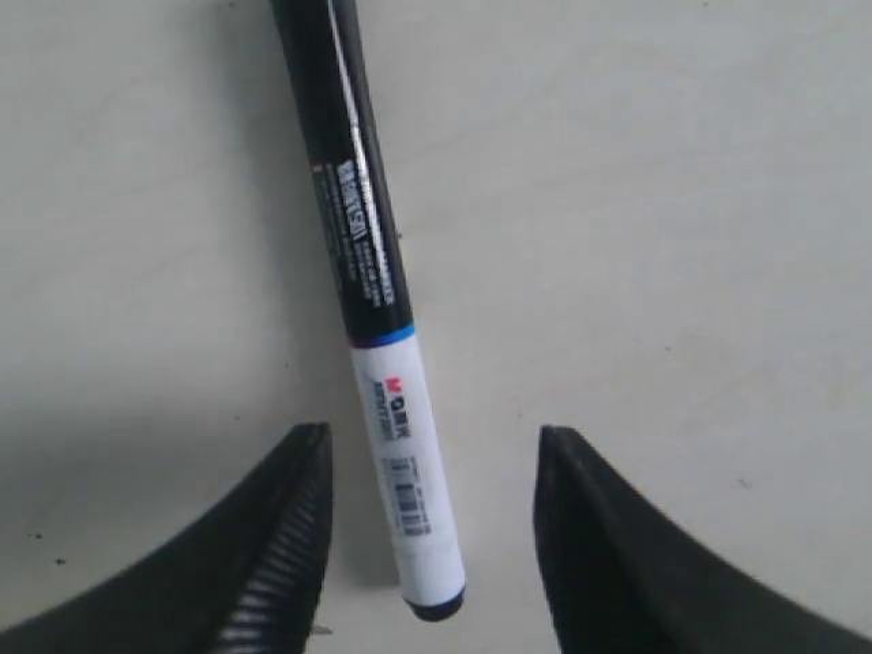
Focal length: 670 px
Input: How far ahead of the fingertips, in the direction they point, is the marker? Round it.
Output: 1 in
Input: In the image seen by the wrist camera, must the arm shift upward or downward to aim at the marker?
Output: Up
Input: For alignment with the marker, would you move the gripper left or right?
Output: Left
